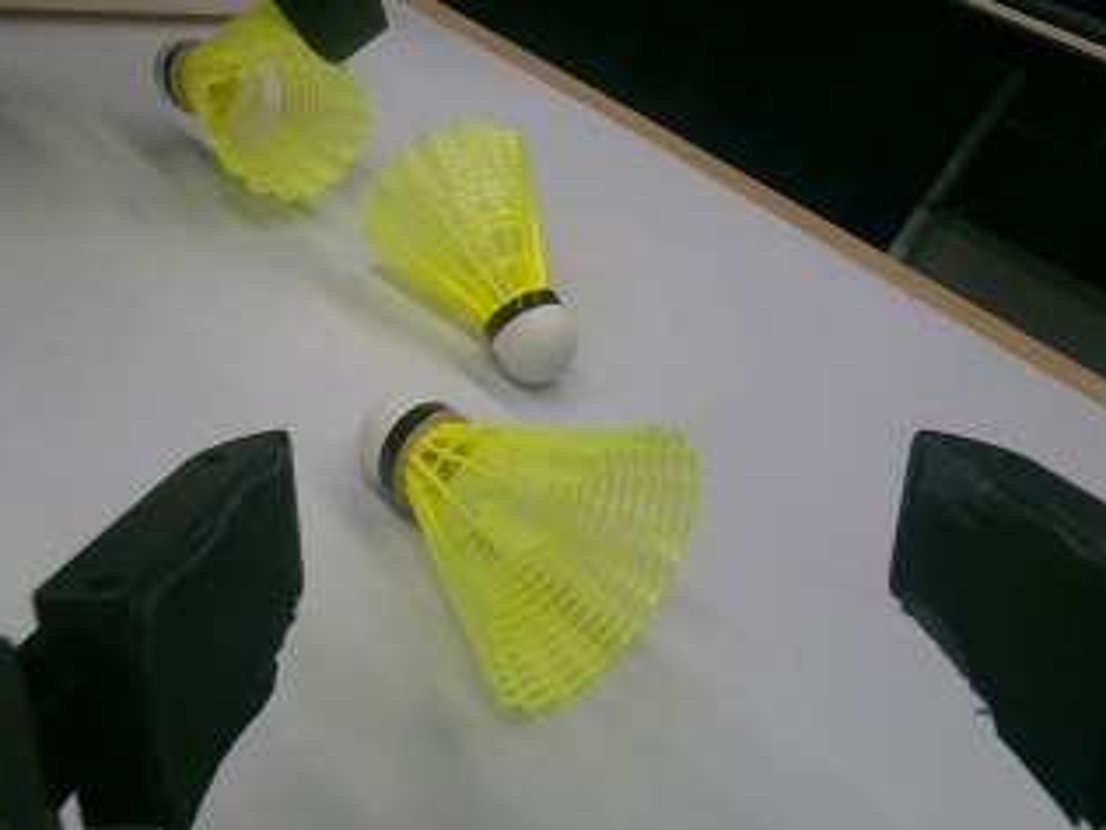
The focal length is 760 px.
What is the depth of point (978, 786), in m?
0.183
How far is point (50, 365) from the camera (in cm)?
19.7
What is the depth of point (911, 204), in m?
1.551
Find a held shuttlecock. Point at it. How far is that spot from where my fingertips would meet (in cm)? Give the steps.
Where the fingertips would meet: at (594, 464), depth ≈ 11.2 cm
Held shuttlecock: at (267, 89), depth ≈ 26.9 cm
Ahead = object depth - fingertip depth = 26.9 - 11.2 = 15.7 cm
Right of the fingertips ≈ -10.3 cm
Down from the fingertips ≈ -12.4 cm
Straight-line distance = √(ahead² + right² + down²) = √(15.7² + (-10.3)² + (-12.4)²) = 22.5 cm
